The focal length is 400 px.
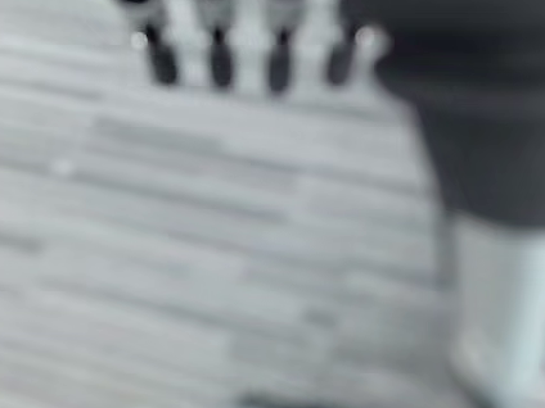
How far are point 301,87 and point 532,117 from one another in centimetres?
52.3

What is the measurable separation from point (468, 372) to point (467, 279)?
5.6 cm

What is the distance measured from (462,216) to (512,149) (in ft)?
0.068

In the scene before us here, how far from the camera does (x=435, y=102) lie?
0.079 meters

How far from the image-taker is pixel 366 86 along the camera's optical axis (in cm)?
59.3

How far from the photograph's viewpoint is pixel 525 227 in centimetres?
9.4

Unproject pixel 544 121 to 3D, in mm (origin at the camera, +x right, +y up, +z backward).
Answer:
(62, 19, -95)

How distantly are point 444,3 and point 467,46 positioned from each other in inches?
1.05

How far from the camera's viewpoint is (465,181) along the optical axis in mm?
91

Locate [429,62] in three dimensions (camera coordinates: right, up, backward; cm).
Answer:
(3.0, 2.7, -7.8)

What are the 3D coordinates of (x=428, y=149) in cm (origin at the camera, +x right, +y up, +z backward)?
(3.4, 1.2, -9.0)

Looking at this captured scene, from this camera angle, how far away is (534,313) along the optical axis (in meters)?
0.112

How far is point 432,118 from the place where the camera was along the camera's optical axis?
0.269 feet

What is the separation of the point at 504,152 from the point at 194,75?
585mm

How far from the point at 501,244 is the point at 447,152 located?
0.028 m

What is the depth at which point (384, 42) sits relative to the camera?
79mm

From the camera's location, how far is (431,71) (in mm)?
77

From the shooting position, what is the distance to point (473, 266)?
0.407 feet
